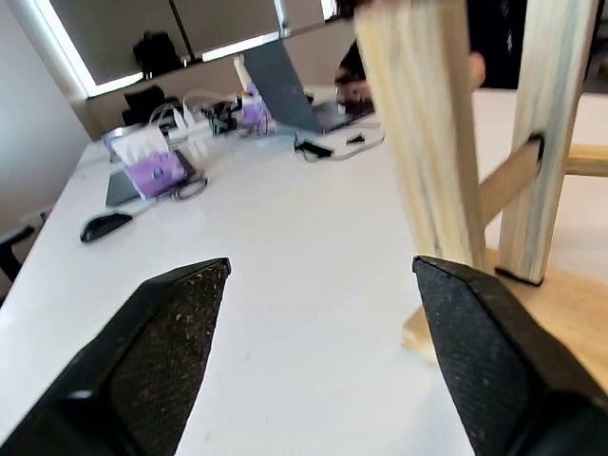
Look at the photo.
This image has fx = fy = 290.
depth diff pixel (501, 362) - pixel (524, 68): -4.6 inches.
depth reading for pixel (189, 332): 2.9 inches.
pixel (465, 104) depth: 4.9 inches.
